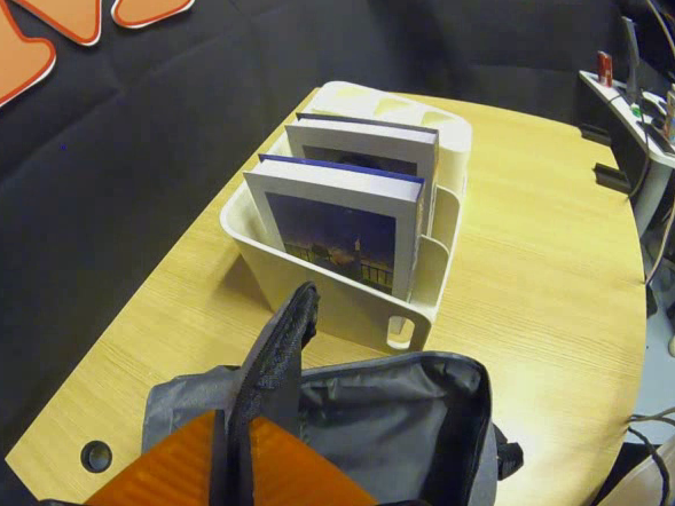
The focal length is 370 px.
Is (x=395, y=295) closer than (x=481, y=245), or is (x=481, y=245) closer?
(x=395, y=295)

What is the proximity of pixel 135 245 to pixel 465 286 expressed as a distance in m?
0.495

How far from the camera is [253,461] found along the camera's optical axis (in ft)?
0.302

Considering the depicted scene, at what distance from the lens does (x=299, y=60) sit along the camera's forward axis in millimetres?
731

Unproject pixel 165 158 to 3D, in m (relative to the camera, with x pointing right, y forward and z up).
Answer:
(-0.248, 0.485, 0.166)

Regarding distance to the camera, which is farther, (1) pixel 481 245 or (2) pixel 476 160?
(2) pixel 476 160

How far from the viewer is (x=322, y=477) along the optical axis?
8.6 cm

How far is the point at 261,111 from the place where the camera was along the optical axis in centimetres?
69.5

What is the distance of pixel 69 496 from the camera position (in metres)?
0.296

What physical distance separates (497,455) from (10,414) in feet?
2.142

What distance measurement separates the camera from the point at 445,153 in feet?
1.599

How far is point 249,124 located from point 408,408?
2.035ft

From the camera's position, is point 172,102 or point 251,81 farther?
point 251,81

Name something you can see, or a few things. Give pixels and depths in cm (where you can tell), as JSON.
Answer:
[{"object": "wooden table", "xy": [557, 237]}, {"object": "white bookshelf", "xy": [408, 307], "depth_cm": 34.5}, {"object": "grey schoolbag", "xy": [395, 423], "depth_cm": 36.1}]

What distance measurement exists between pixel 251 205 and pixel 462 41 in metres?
1.134

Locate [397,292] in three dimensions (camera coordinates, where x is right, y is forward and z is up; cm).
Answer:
(6.6, 39.1, -4.7)

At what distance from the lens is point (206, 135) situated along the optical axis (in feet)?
1.835

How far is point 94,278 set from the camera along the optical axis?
43.3 centimetres
